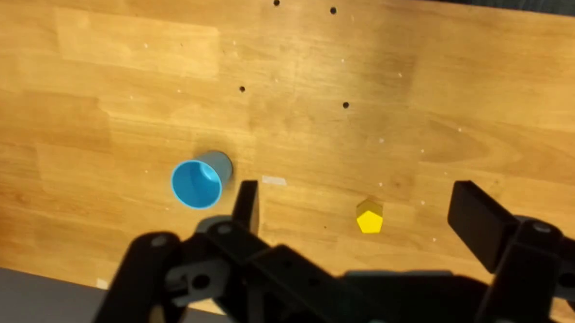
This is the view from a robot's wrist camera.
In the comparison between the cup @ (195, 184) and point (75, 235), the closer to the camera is the cup @ (195, 184).
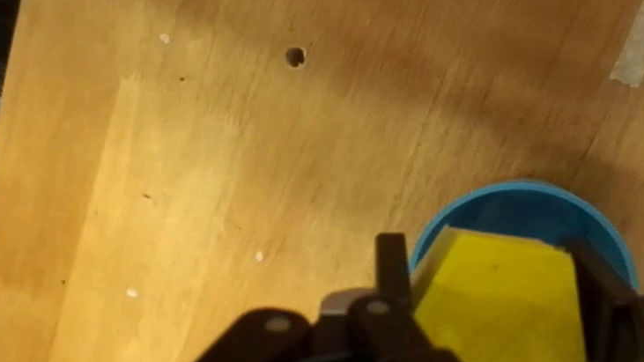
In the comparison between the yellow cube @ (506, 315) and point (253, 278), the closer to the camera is the yellow cube @ (506, 315).
